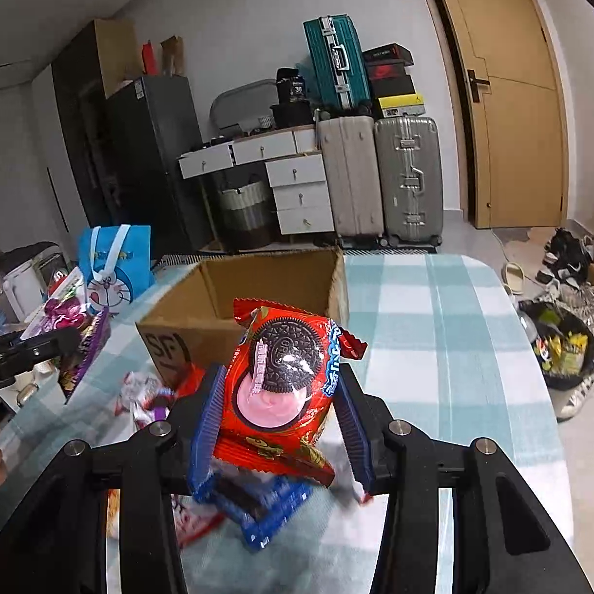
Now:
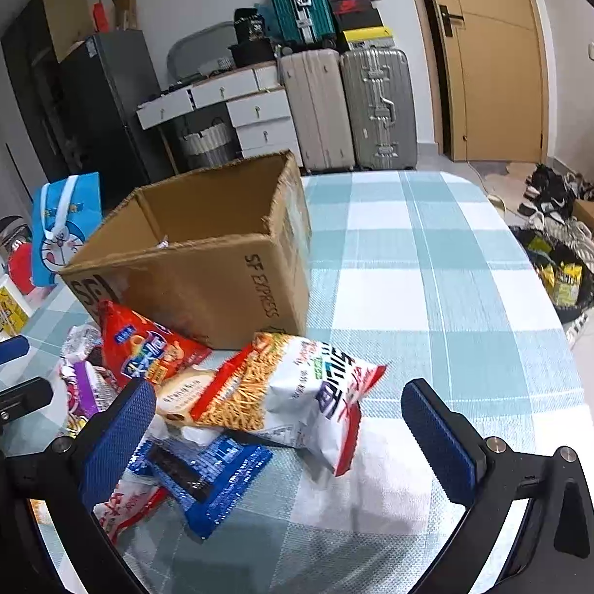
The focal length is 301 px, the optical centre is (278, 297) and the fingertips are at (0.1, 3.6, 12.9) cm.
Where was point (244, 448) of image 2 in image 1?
[293, 484]
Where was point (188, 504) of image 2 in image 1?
[248, 524]
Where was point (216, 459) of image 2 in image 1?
[271, 491]
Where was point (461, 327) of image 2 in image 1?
[465, 401]
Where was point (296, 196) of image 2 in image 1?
[343, 287]
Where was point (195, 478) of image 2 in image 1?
[255, 504]
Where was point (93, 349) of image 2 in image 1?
[156, 396]
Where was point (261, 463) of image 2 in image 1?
[305, 497]
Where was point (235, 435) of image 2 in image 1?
[286, 474]
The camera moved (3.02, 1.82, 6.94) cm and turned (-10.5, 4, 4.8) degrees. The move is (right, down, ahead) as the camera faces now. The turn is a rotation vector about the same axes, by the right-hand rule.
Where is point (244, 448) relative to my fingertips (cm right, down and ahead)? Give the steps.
Match in image 1: (293, 484)
Lens distortion: too large to triangulate
Depth ~ 17.9 cm
Right of the camera ~ -2.3 cm
Down from the camera ~ 9.9 cm
From the fingertips = (right, down, depth) - fingertips = (-2.3, 9.9, 17.9) - (0.1, 3.6, 12.9) = (-2.4, 6.3, 5.0) cm
Would the fingertips close on that exact spot? no
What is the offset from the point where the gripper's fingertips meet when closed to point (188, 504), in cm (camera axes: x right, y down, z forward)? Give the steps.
Match in image 1: (248, 524)
Lens distortion: too large to triangulate
Depth ~ 14.3 cm
Right of the camera ~ -5.4 cm
Down from the camera ~ 12.4 cm
From the fingertips = (right, down, depth) - fingertips = (-5.4, 12.4, 14.3) - (0.1, 3.6, 12.9) = (-5.5, 8.8, 1.4) cm
Would the fingertips close on that exact spot? no
